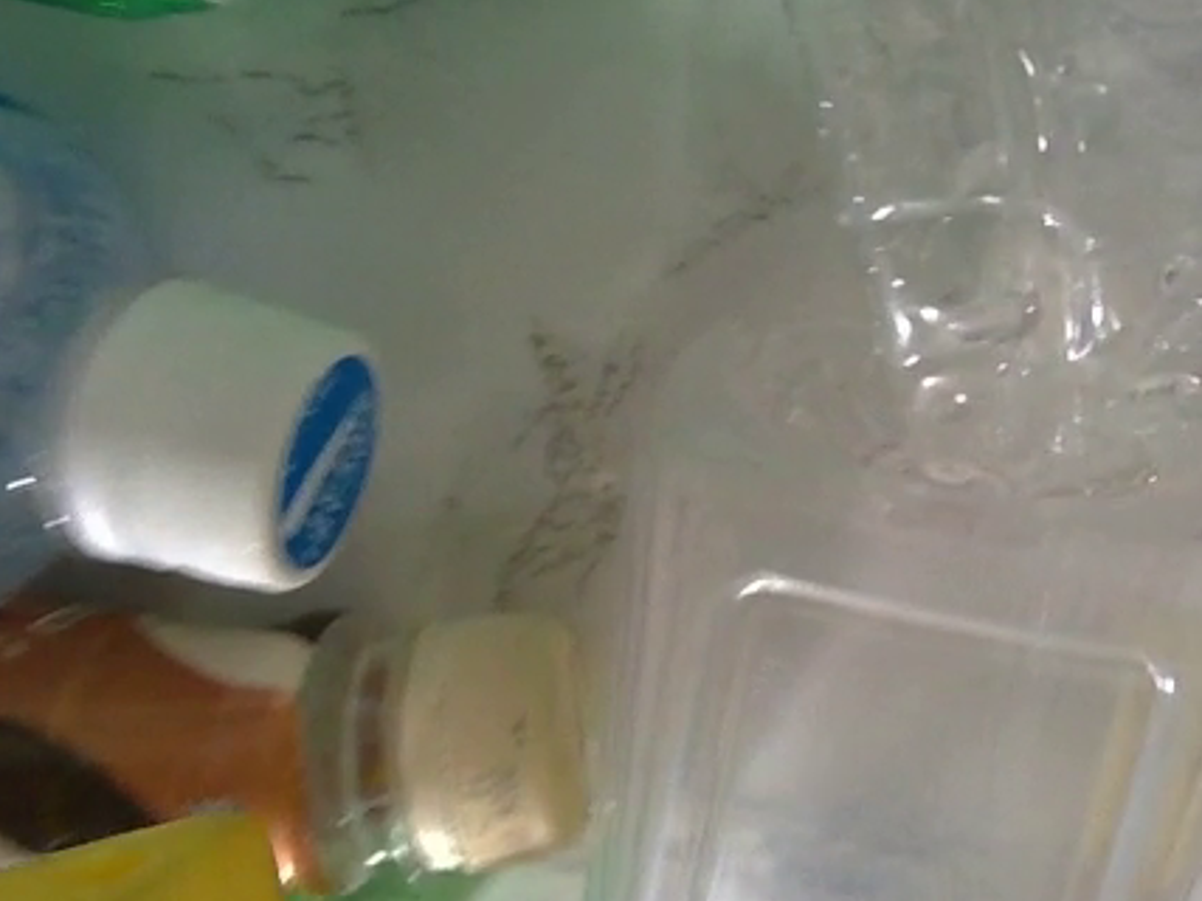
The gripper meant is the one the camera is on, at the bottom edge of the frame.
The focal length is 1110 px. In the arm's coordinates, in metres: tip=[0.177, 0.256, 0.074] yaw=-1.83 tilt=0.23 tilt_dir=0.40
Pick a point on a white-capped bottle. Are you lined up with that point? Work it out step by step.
White-capped bottle: at (204, 432)
Going straight down, the gripper lands at: (823, 605)
Gap right in the picture ≈ -0.057 m
Gap up in the picture ≈ 0.032 m
Picture right, in the arm's axes = (cos(yaw), sin(yaw)) = (cos(-1.83), sin(-1.83)) = (-0.256, -0.967)
Picture up, in the arm's axes = (-sin(yaw), cos(yaw)) = (0.967, -0.256)
Move = gap right × picture right + gap up × picture up = -0.057 × (-0.256, -0.967) + 0.032 × (0.967, -0.256) = (0.046, 0.047) m
Target = tip + move = (0.177, 0.256) + (0.046, 0.047) = (0.223, 0.303) m
Distance to move = √(0.046² + 0.047²) = 0.066 m
Lined up (within 0.02 m)? 0.066 ≥ 0.02, so no
